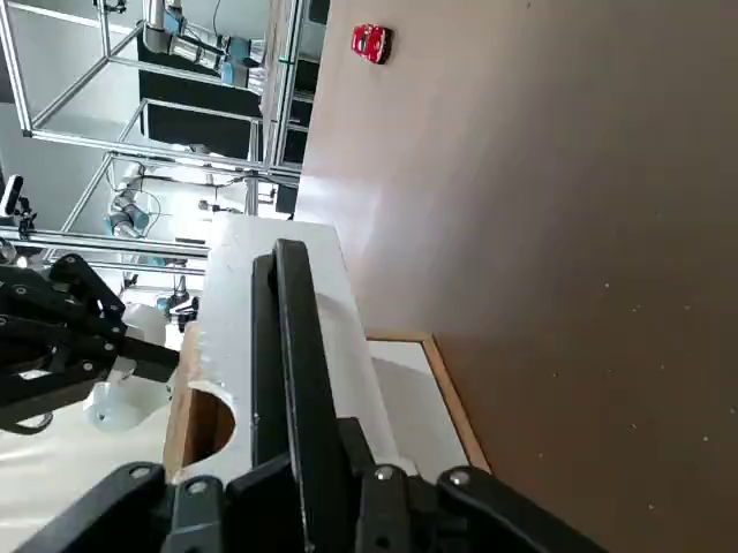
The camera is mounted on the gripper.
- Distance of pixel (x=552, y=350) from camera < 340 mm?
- Yep.
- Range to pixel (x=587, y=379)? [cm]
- ~23.3 cm.
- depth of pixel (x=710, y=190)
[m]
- ~0.180 m.
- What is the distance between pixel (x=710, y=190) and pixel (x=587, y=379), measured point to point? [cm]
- ~10.7 cm.
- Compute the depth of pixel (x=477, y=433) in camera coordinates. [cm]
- ~32.8 cm.
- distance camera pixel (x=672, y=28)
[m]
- ~0.202 m.
